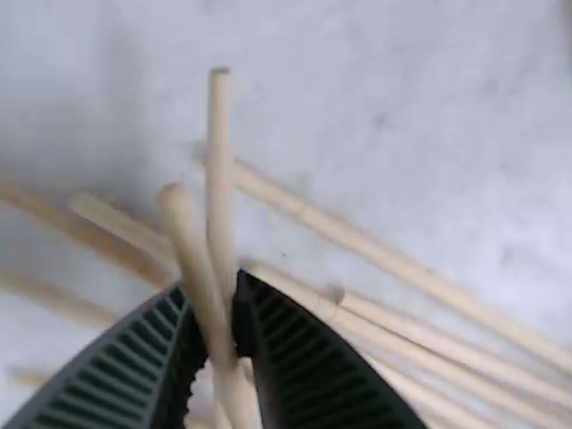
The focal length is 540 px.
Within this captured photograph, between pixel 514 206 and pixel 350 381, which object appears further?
pixel 514 206

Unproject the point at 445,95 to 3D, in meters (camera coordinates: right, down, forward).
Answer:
(0.037, -0.028, 0.127)

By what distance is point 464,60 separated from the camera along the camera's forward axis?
0.124 metres

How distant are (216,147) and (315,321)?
0.157ft

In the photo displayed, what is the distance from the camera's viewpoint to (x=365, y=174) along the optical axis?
0.136 meters

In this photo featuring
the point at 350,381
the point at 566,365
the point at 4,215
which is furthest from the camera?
the point at 566,365

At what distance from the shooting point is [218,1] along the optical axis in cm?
11.5

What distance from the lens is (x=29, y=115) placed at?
125 mm

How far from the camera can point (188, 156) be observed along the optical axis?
131 mm

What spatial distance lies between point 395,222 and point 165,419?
0.258 ft

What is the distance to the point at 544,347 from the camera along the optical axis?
0.528 feet

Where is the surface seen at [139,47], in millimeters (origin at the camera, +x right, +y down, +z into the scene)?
(-33, -37, 119)

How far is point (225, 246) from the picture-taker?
0.453 ft

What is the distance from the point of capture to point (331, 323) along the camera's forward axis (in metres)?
0.153

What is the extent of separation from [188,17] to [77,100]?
0.108ft

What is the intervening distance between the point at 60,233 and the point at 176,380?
0.063 m

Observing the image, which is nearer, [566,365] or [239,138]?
[239,138]

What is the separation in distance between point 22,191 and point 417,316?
0.363 ft

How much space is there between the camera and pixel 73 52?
118 mm

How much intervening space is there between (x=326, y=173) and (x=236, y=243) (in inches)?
1.18

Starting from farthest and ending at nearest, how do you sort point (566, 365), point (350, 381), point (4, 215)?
1. point (566, 365)
2. point (4, 215)
3. point (350, 381)

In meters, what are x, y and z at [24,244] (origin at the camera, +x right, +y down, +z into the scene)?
(-0.069, 0.008, 0.140)

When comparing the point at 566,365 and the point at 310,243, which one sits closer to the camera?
the point at 310,243
